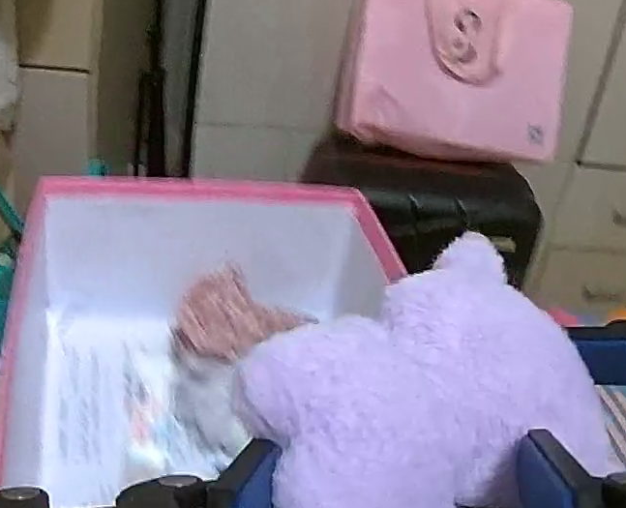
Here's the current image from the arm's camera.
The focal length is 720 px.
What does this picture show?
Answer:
A gripper holds a fluffy light purple plush item beside an open pink-rimmed box with a few soft things inside, with a pink bag on a dark case behind.
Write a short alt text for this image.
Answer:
A fuzzy lavender plush held in a gripper next to an open box.
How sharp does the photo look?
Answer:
It is somewhat soft and grainy, with blurred details.
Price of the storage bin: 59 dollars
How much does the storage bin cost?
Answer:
59 dollars
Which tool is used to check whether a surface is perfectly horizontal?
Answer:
A spirit level
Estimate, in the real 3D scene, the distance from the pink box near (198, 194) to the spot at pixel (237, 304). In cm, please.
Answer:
7.2 cm
